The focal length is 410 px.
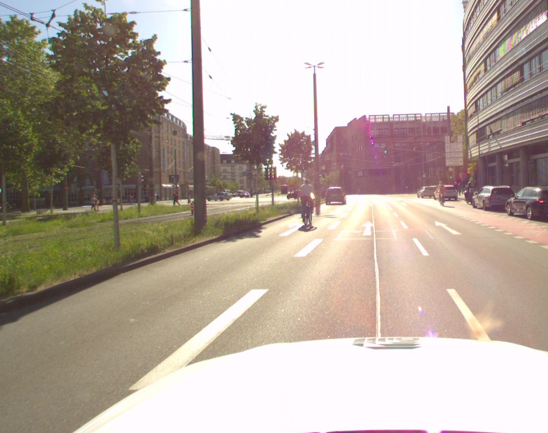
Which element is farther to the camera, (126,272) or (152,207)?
(152,207)

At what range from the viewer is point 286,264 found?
27.9 feet

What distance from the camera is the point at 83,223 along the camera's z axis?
84.0 feet

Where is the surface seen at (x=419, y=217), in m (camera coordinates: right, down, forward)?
(7.01, 0.13, 18.73)

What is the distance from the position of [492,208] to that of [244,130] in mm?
16091

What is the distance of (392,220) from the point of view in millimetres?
17880

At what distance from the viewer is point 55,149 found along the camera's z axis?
45.1m

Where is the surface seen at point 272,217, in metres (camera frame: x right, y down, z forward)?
(0.14, 0.01, 20.42)

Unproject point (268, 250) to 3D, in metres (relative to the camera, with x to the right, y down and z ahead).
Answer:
(-0.01, 0.82, 10.39)

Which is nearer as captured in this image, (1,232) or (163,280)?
(163,280)

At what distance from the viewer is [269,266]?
849cm

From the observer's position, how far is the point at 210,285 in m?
7.09

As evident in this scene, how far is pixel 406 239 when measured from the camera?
11343mm

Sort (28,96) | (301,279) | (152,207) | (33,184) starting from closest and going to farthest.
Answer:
(301,279) → (152,207) → (28,96) → (33,184)

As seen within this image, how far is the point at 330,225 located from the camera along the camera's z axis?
635 inches

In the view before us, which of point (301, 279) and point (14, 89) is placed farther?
point (14, 89)

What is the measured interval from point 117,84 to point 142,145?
54.8 inches

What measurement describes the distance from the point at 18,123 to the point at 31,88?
2641 centimetres

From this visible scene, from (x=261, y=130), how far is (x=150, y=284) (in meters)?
14.1

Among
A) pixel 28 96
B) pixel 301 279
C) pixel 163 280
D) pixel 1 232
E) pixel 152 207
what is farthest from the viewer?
pixel 28 96

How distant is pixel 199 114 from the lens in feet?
45.0

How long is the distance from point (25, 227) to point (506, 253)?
72.1 feet

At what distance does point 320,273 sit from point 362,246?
344cm
